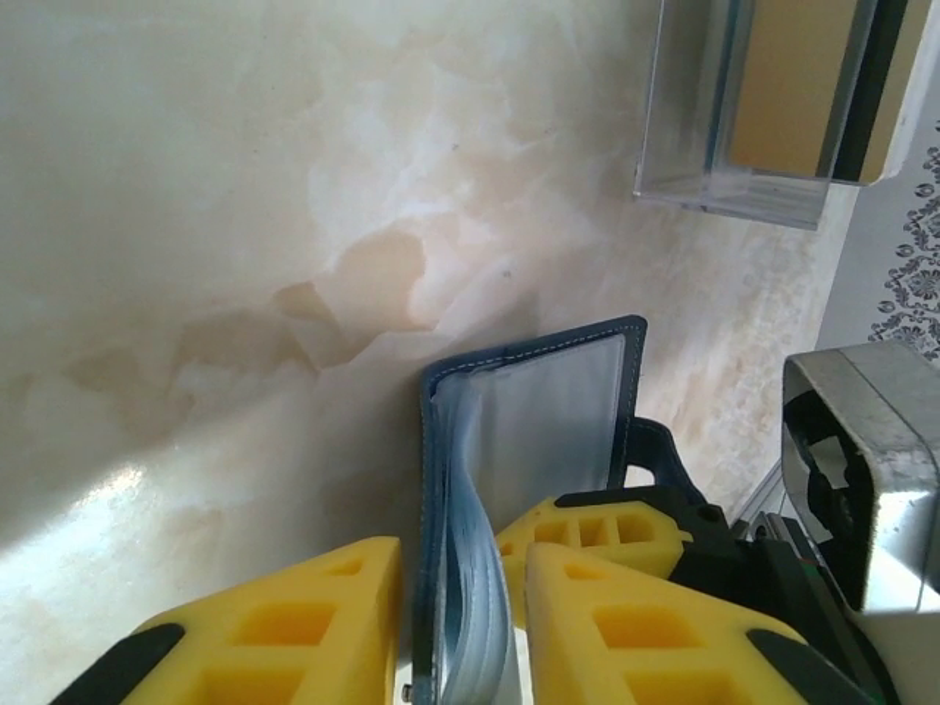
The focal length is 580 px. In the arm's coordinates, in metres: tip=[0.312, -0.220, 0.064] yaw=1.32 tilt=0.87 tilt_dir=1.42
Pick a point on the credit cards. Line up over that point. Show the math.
Credit cards: at (801, 88)
Where the gripper would land: (287, 460)
Offset right in the picture ≈ 0.140 m
Offset up in the picture ≈ 0.077 m
Picture right, in the arm's axes = (cos(yaw), sin(yaw)) = (cos(1.32), sin(1.32)) = (0.248, 0.969)
Picture up, in the arm's axes = (-sin(yaw), cos(yaw)) = (-0.969, 0.248)
Move = offset right × picture right + offset up × picture up = 0.140 × (0.248, 0.969) + 0.077 × (-0.969, 0.248) = (-0.040, 0.155) m
New position = tip + move = (0.312, -0.220) + (-0.040, 0.155) = (0.272, -0.065) m
Distance to move = √((-0.040)² + 0.155²) = 0.160 m
Lined up already (within 0.02 m)? 0.160 ≥ 0.02, so no
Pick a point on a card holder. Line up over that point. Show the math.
Card holder: at (551, 413)
Where the gripper would land: (287, 460)
Offset right in the picture ≈ 0.084 m
Offset up in the picture ≈ -0.017 m (measured parallel to the ground, though from here the point appears above the landing spot)
Picture right, in the arm's axes = (cos(yaw), sin(yaw)) = (cos(1.32), sin(1.32)) = (0.248, 0.969)
Picture up, in the arm's axes = (-sin(yaw), cos(yaw)) = (-0.969, 0.248)
Move = offset right × picture right + offset up × picture up = 0.084 × (0.248, 0.969) + (-0.017) × (-0.969, 0.248) = (0.037, 0.077) m
New position = tip + move = (0.312, -0.220) + (0.037, 0.077) = (0.349, -0.143) m
Distance to move = √(0.037² + 0.077²) = 0.085 m
Lined up already (within 0.02 m)? 0.085 ≥ 0.02, so no
